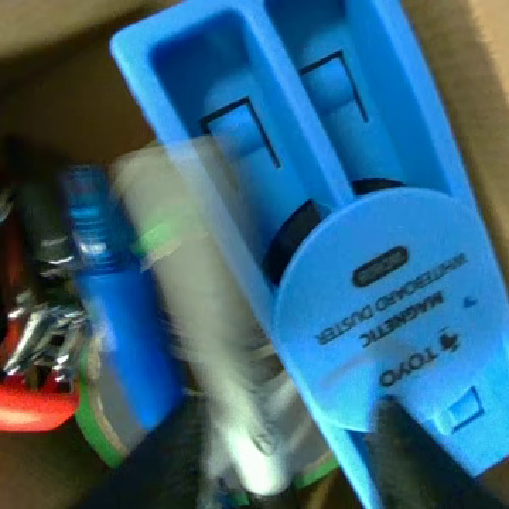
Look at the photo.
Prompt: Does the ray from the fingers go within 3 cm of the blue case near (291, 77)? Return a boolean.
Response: False

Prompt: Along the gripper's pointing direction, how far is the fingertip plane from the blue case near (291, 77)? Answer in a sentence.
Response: In the gripper's forward direction, the gap from the tips to the blue case near (291, 77) measures 1.9 cm.

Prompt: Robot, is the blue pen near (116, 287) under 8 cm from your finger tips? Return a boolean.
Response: True

